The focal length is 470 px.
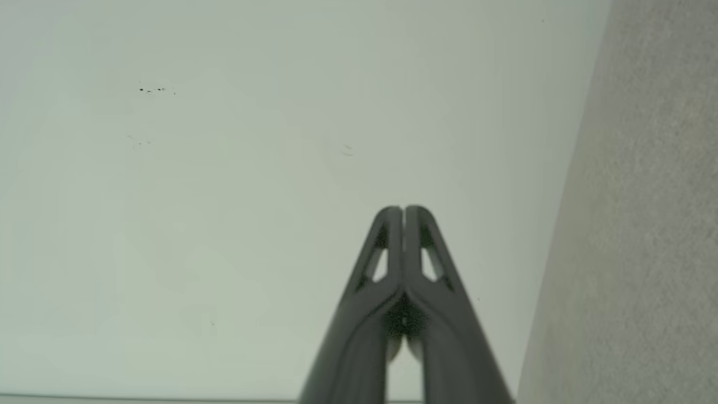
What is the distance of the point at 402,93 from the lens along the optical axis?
59.5cm

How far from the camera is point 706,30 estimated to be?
202 millimetres

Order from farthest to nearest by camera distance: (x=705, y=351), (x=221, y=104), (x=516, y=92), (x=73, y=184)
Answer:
1. (x=73, y=184)
2. (x=221, y=104)
3. (x=516, y=92)
4. (x=705, y=351)

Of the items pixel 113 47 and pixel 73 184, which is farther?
pixel 73 184

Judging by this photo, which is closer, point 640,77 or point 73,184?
point 640,77

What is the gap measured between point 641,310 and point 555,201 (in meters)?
0.421

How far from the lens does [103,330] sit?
0.942m

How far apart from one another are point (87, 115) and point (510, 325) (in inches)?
30.08

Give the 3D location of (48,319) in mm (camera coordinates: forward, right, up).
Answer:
(936, -594, -224)

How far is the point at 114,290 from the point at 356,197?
0.496 meters

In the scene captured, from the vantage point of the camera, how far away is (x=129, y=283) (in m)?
0.864

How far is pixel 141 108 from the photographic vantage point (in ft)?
2.160

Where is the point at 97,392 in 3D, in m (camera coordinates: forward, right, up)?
(1.004, -0.539, -0.394)

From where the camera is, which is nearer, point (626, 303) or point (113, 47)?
point (626, 303)

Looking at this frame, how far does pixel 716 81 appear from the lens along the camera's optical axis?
0.195 m

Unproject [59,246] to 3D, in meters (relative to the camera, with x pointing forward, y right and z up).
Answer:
(0.827, -0.505, -0.075)

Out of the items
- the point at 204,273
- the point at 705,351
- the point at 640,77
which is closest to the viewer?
the point at 705,351

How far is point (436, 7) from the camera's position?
527mm

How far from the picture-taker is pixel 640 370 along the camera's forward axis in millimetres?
270

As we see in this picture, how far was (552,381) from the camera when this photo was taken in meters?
0.456

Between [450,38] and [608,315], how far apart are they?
0.365m

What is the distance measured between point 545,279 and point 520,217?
0.226 m

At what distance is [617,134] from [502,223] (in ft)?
1.355
